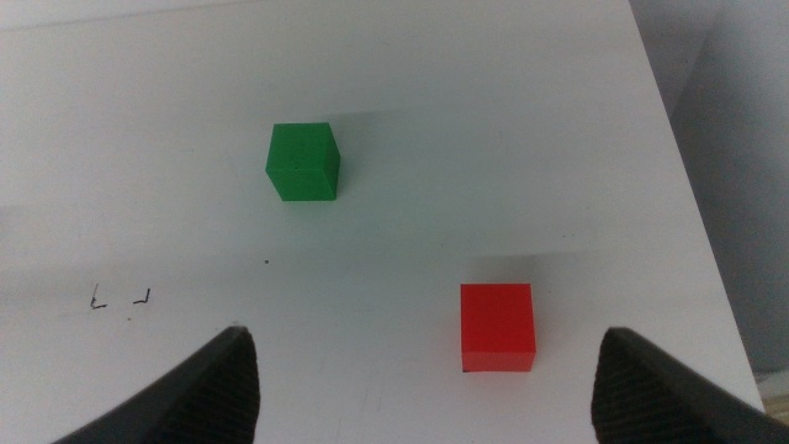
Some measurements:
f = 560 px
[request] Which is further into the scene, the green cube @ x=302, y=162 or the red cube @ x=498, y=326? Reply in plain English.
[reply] Between the green cube @ x=302, y=162 and the red cube @ x=498, y=326, the one lying at greater depth is the green cube.
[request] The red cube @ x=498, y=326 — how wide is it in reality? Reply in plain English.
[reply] The red cube @ x=498, y=326 is approximately 48 millimetres in width.
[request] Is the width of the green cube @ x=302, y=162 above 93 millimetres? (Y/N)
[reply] N
